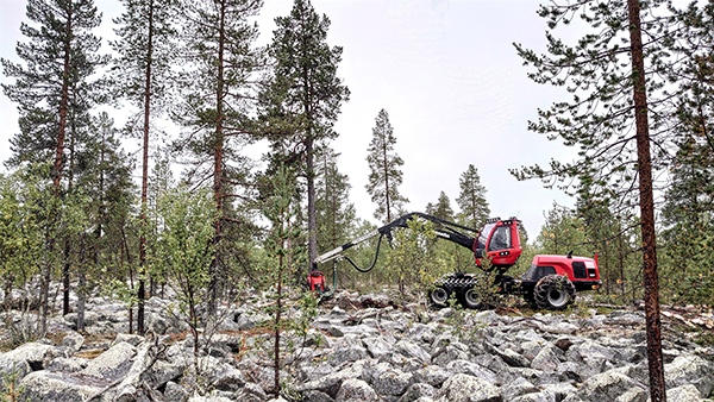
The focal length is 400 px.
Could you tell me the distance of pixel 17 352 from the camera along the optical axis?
6336 millimetres

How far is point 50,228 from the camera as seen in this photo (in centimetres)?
976

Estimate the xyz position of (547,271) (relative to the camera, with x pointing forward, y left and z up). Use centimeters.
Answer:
(1463, -693, -257)

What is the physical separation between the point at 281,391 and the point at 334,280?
1069 centimetres

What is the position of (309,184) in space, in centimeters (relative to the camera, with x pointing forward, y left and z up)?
(1966, 229, 78)

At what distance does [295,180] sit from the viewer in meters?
16.9

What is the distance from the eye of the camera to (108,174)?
20672mm

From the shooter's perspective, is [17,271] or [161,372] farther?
[17,271]

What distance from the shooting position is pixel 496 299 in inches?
611

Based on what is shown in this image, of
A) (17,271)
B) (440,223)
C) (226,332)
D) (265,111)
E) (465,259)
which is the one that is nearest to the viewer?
(17,271)

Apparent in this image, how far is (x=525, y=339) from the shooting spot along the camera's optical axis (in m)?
9.12

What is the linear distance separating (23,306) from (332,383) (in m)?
8.02

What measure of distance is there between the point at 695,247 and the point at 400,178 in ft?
68.9

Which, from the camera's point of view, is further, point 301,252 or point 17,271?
point 17,271

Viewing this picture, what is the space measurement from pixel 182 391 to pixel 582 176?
654 cm

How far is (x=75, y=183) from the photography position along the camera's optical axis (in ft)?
46.5

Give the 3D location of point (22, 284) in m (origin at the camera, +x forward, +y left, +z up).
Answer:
(9.34, 7.76, -1.94)

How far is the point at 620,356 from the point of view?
782 centimetres

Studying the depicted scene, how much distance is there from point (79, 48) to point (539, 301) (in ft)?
64.9

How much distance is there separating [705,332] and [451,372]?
13.6 ft

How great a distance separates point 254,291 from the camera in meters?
6.35

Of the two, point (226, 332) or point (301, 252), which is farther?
point (226, 332)

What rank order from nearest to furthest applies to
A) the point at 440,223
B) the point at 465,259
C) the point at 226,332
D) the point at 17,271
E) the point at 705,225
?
the point at 705,225
the point at 17,271
the point at 226,332
the point at 440,223
the point at 465,259
